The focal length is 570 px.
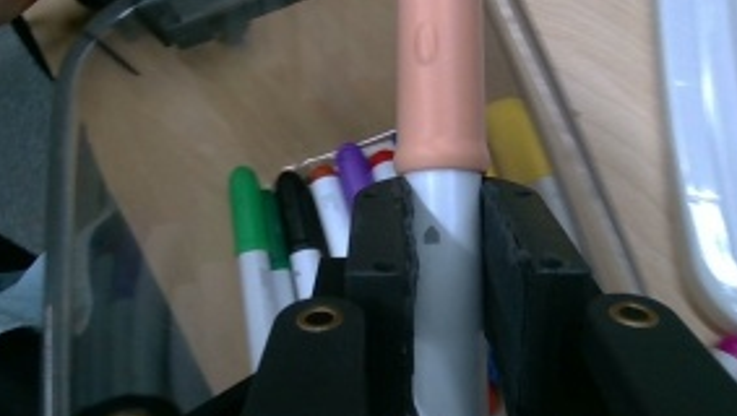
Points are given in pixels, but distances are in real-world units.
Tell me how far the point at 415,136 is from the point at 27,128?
138.4cm

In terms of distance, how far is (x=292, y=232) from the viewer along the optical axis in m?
0.277

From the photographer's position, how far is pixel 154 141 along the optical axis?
255 mm

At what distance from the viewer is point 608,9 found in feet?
0.974

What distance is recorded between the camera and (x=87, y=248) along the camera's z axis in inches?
7.56

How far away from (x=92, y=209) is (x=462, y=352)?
6.19 inches

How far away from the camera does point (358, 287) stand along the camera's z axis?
0.238 ft

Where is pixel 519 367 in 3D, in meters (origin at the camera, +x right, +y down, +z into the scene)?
(0.020, 0.021, 0.073)

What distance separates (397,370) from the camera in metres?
0.074

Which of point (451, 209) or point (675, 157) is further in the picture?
point (675, 157)

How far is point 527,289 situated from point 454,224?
0.024 m

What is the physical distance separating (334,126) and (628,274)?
0.695 ft

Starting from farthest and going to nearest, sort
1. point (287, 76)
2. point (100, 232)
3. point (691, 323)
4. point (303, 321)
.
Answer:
point (287, 76)
point (691, 323)
point (100, 232)
point (303, 321)

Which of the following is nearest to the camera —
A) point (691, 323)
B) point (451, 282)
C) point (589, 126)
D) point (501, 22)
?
point (451, 282)

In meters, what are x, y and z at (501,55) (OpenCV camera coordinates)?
(0.041, -0.047, 0.169)

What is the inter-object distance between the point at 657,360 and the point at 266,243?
22.7 cm

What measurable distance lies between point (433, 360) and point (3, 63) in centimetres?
156.7

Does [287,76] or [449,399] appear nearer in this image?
[449,399]

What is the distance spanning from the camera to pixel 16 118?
1.270 metres

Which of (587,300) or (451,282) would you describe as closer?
(587,300)

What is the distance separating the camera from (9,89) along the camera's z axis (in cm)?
131.1

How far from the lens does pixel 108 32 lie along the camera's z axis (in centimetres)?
21.2

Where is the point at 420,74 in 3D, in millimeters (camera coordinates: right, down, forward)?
(9, -23, 94)
